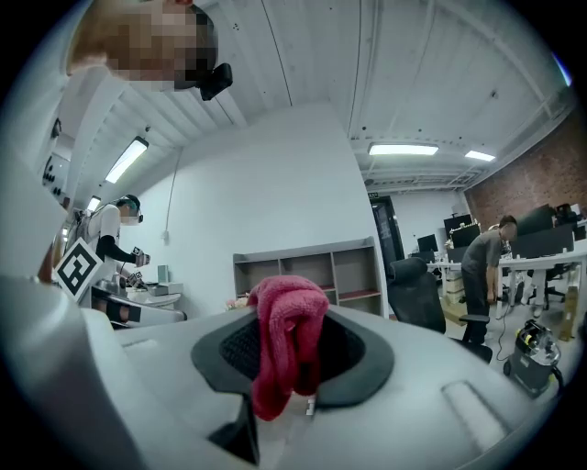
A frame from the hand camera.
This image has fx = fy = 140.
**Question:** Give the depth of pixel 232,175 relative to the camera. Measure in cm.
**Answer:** 117.3 cm

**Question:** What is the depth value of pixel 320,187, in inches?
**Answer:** 39.4 in

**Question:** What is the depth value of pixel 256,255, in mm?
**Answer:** 982 mm

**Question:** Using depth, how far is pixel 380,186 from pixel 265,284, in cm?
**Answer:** 409.7 cm

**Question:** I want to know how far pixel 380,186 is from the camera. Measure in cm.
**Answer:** 322.5 cm

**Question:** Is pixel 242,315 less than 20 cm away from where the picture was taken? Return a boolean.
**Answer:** true

